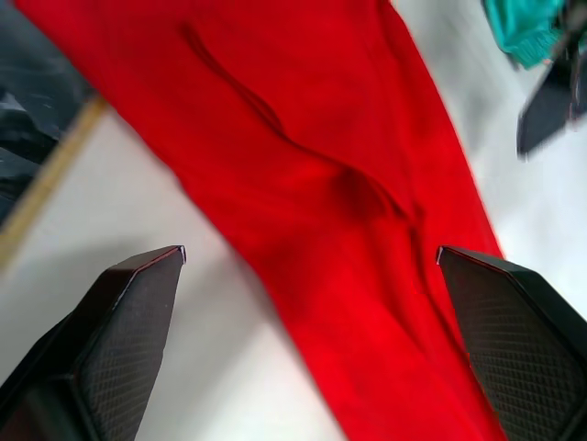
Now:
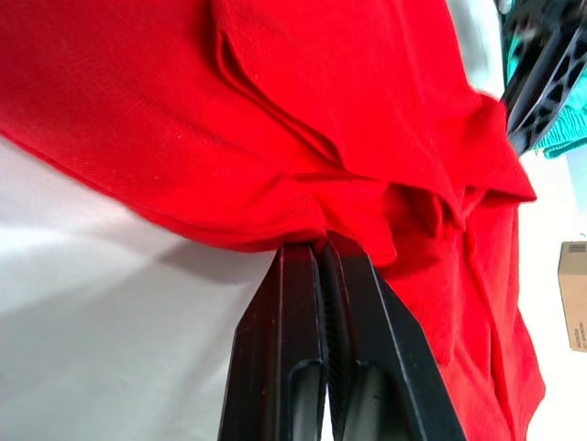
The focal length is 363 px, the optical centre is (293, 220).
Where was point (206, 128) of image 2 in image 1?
[258, 180]
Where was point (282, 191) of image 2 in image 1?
[312, 199]
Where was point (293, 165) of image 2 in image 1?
[314, 180]
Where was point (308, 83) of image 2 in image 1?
[307, 127]
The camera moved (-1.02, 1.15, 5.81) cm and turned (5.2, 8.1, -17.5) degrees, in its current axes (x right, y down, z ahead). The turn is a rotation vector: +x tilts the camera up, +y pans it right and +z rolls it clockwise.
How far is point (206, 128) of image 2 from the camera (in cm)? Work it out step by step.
Same point in image 1: (258, 180)
Lens distortion: small
Corrected for the turn = (258, 180) rotated by (-5.2, -8.1, 17.5) degrees = (215, 195)
Parallax in y = 195 − 128 = 67 px
Pixels from centre = 195 − 220 = -25 px
Depth = (focal length × move down − pixels from centre × move ahead) ÷ parallax = (363 × 1.15 − (-25) × 5.81) ÷ 67 = (417.45 − (-145.25)) ÷ 67 = 562.7 ÷ 67 = 8.4 cm
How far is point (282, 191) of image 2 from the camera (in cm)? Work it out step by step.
Same point in image 1: (312, 199)
Lens distortion: small
Corrected for the turn = (312, 199) rotated by (-5.2, -8.1, 17.5) degrees = (262, 230)
Parallax in y = 230 − 191 = 39 px
Pixels from centre = 230 − 220 = 10 px
Depth = (focal length × move down − pixels from centre × move ahead) ÷ parallax = (363 × 1.15 − 10 × 5.81) ÷ 39 = (417.45 − 58.1) ÷ 39 = 359.35 ÷ 39 = 9.2 cm
